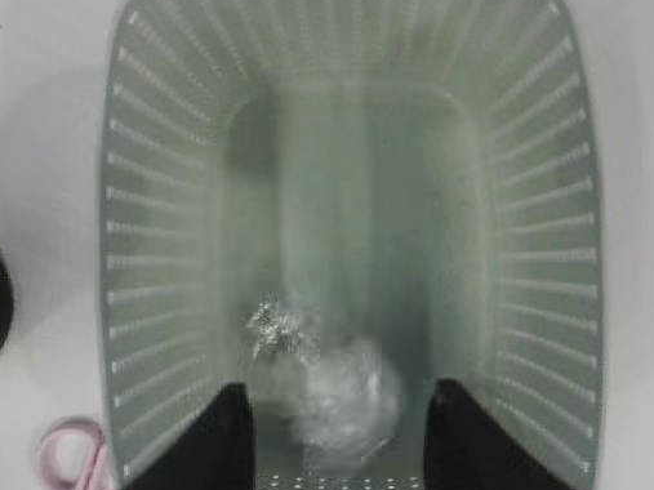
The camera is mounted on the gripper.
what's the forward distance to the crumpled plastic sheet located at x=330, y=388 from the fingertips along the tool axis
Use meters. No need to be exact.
~0.14 m

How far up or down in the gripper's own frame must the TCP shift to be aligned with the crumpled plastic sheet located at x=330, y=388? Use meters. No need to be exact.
down 0.09 m

